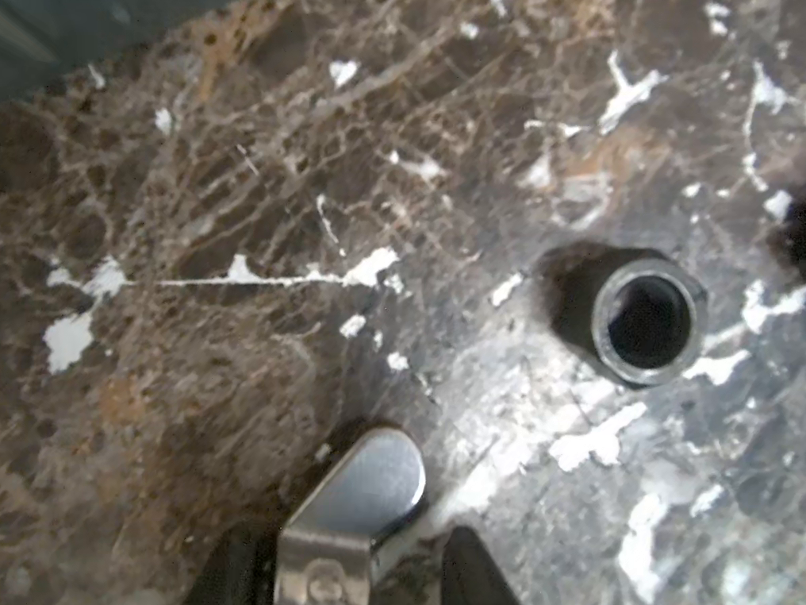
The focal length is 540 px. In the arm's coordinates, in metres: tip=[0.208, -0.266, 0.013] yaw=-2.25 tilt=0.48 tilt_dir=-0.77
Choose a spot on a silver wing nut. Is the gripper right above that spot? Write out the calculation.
Silver wing nut: at (336, 572)
Going straight down, the gripper lands at: (345, 565)
Gap right in the image ≈ -0.002 m
Gap up in the image ≈ 0.002 m
Image right, in the arm's axes = (cos(yaw), sin(yaw)) = (cos(-2.25), sin(-2.25)) = (-0.628, -0.778)
Image up, in the arm's axes = (-sin(yaw), cos(yaw)) = (0.778, -0.628)
Move = gap right × image right + gap up × image up = -0.002 × (-0.628, -0.778) + 0.002 × (0.778, -0.628) = (0.003, 0.000) m
Goal = tip + move = (0.208, -0.266) + (0.003, 0.000) = (0.211, -0.266) m
Length of the move = √(0.003² + 0.000²) = 0.003 m
Lined up (within 0.02 m)? 0.003 < 0.02, so yes
